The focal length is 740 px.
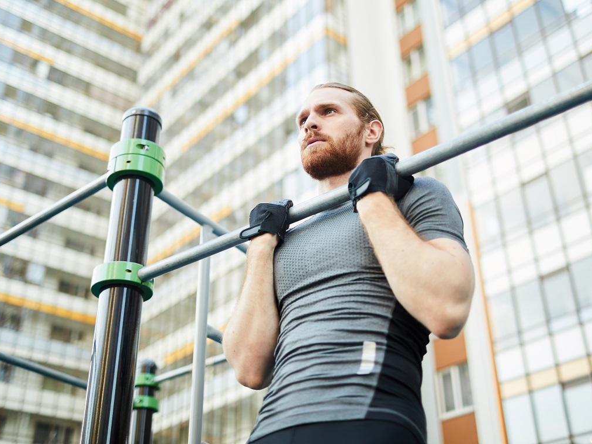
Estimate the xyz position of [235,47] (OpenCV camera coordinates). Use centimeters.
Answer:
(-272, -789, 3329)

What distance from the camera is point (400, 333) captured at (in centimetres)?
172

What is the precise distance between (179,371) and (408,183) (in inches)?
98.7

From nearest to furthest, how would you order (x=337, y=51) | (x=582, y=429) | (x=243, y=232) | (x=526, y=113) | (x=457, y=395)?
(x=526, y=113)
(x=243, y=232)
(x=582, y=429)
(x=457, y=395)
(x=337, y=51)

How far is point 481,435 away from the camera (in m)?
18.4

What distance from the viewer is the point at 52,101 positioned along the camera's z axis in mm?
35387

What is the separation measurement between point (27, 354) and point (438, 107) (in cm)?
1898

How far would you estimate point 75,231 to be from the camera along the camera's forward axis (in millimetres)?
34167

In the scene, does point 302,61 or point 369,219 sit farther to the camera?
point 302,61

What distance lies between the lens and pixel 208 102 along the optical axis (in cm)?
3389

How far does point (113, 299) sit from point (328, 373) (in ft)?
3.13

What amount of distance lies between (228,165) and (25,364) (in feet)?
90.7

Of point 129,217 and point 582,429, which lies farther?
point 582,429

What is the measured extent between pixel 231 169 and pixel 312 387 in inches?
1154

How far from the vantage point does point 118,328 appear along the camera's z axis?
2.26 meters

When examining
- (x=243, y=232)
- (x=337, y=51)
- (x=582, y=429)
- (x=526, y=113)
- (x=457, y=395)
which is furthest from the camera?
(x=337, y=51)

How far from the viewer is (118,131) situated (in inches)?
1390

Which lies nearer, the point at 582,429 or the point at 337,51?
the point at 582,429

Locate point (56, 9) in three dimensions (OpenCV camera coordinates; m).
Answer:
(-12.09, -10.72, 37.07)

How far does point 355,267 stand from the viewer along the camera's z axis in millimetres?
1848

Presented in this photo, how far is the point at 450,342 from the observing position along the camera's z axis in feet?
67.3

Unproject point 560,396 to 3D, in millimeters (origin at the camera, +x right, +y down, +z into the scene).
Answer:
(6065, 4007, 17116)

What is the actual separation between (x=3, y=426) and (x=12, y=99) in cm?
1464
